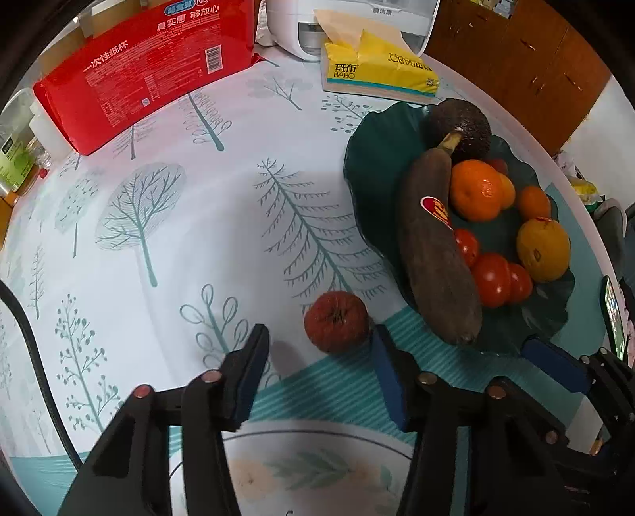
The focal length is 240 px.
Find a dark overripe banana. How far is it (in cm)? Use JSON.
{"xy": [431, 254], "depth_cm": 10.4}
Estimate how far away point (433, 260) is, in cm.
10.2
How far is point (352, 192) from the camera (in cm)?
13.4
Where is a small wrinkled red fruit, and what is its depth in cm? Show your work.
Pixel: (336, 326)
Endpoints: (307, 336), (365, 307)
Apparent size = sqrt((365 - 307)^2 + (336 - 307)^2) = 65 px
Physical size ≈ 3.1 cm
Distance = focal length * physical size / apparent size = 240 * 3.1 / 65 = 11.4 cm
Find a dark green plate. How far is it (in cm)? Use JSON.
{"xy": [373, 158], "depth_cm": 16.0}
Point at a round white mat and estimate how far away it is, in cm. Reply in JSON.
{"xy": [318, 471], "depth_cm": 10.2}
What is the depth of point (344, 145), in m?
0.19
